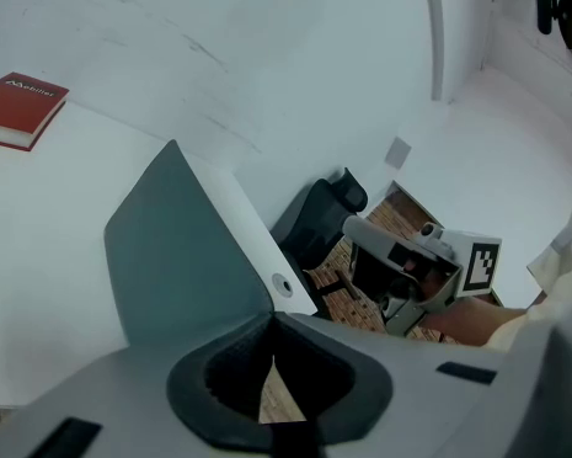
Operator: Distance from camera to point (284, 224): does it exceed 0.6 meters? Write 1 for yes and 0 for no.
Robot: 1
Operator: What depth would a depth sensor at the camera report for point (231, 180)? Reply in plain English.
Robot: Maybe 0.663 meters.
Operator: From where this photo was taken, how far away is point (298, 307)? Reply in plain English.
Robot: 0.409 meters.
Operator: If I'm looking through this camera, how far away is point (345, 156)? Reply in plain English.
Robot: Its depth is about 1.047 meters.
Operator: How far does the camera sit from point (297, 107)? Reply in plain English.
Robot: Around 0.636 meters.
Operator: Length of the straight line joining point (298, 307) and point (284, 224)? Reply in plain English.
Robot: ~0.882 meters
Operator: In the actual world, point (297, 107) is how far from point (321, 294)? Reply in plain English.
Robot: I get 1.155 meters.
